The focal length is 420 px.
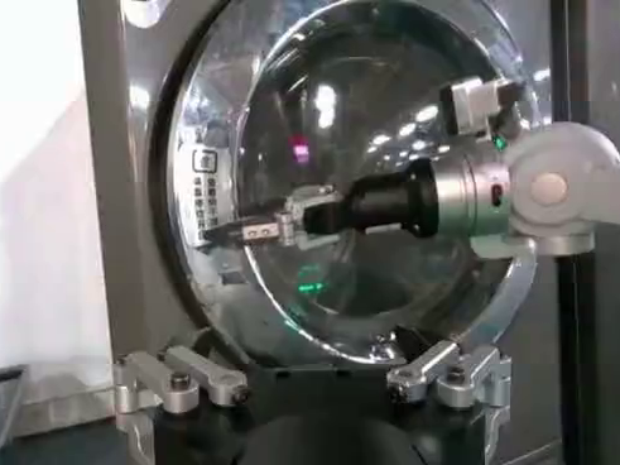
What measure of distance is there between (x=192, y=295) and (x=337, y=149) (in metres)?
0.251

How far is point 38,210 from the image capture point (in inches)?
41.76

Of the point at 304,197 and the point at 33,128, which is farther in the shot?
the point at 33,128

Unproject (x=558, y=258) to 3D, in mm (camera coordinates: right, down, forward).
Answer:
(399, 42, 688)

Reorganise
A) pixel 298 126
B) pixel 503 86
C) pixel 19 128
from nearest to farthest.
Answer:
pixel 503 86
pixel 298 126
pixel 19 128

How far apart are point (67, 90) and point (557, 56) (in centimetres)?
113.4

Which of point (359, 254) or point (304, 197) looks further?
point (359, 254)

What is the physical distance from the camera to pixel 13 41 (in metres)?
1.032

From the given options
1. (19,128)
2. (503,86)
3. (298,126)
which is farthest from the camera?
(19,128)

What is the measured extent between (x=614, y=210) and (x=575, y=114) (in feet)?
1.282

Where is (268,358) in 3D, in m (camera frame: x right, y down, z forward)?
(-0.046, 0.138, 0.453)

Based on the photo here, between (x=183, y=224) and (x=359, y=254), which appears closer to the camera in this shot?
(x=183, y=224)

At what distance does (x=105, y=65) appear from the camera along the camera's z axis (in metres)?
0.426

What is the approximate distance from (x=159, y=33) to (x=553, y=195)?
0.411 metres

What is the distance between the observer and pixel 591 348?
0.700 meters

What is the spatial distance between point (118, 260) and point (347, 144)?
30.7 centimetres

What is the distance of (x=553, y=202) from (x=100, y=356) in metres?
1.154

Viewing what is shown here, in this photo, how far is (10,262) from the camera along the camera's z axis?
1026 millimetres

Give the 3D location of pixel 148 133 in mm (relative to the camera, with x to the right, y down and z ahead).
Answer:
(-171, -104, 432)

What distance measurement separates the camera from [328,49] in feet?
1.647

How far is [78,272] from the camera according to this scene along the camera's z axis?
3.616 feet

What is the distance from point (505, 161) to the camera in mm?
376

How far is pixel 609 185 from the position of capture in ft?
1.155
